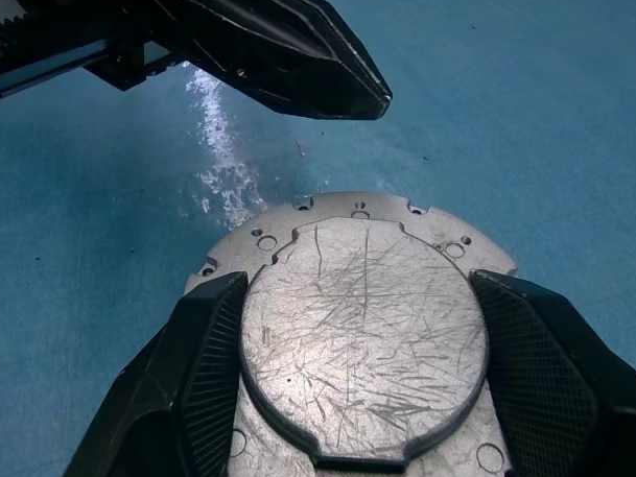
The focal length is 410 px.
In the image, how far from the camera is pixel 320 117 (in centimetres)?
11.1

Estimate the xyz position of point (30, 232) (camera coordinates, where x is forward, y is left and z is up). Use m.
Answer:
(0.161, 0.113, 0.002)

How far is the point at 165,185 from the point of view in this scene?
17.7 cm

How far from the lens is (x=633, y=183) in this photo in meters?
0.185

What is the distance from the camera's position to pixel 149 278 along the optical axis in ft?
0.488

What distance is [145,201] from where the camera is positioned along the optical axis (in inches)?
6.72

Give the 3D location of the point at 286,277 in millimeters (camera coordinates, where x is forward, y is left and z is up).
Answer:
(100, 8, -9)

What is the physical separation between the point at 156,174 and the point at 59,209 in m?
0.041

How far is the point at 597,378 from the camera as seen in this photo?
6.2 cm

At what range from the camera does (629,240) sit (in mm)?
165

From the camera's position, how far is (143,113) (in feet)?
0.674

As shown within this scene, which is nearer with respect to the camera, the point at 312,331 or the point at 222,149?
the point at 312,331

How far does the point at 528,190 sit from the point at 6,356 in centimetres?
20.8

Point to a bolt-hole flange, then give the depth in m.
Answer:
[444,231], 0.116 m

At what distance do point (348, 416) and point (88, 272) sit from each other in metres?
0.117

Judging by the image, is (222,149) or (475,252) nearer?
(475,252)

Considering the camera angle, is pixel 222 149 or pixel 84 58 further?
pixel 222 149

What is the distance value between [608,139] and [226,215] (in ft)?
0.620
